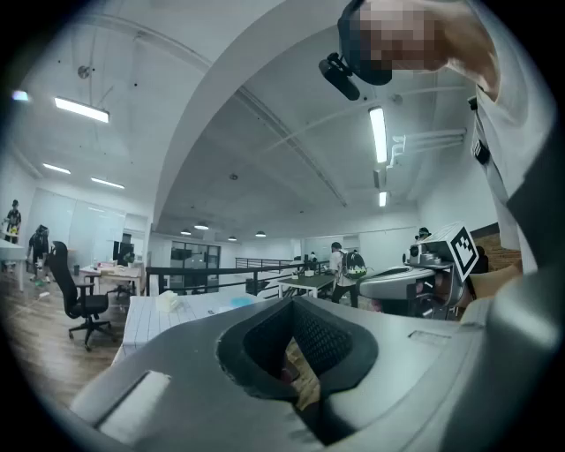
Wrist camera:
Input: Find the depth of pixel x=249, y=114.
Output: That's 188 cm.
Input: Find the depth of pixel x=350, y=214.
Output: That's 549 cm.
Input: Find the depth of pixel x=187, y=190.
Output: That's 417 cm.
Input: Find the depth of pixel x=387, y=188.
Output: That's 312 cm.
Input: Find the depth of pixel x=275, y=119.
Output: That's 186 cm.
